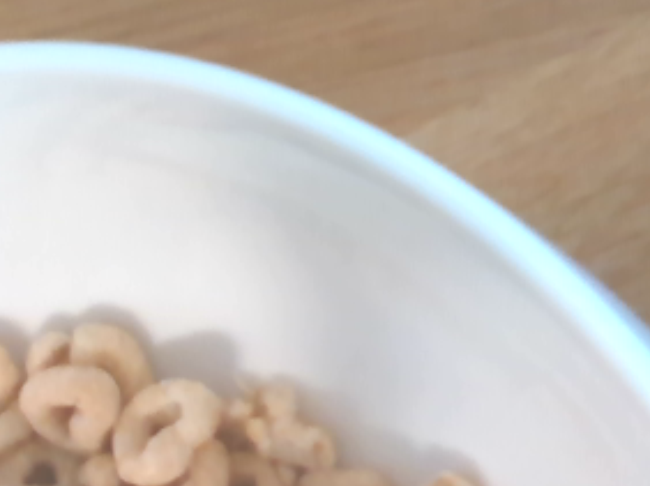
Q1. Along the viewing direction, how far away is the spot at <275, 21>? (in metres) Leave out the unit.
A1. 0.195

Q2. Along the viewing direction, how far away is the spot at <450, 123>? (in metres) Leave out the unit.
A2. 0.186

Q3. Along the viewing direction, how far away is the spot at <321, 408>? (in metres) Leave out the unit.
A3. 0.170

